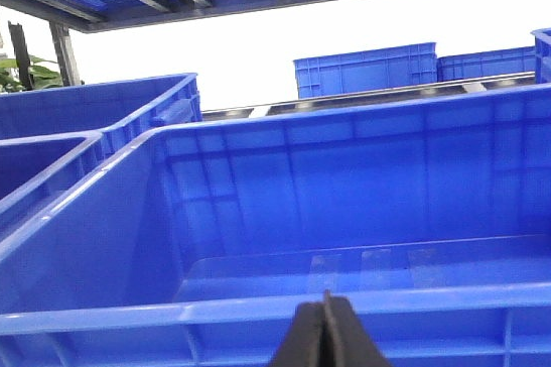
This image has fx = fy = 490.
depth of the blue crate at (470, 220): 51.3 cm
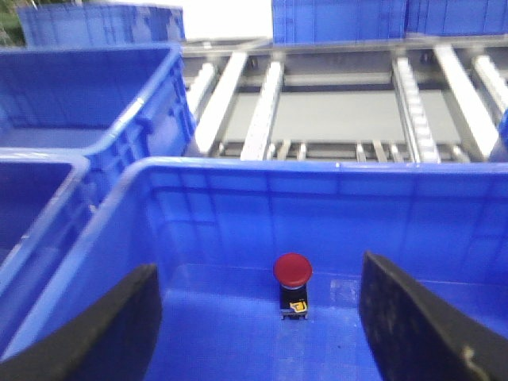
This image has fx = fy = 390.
depth of the red button: 38.4 cm
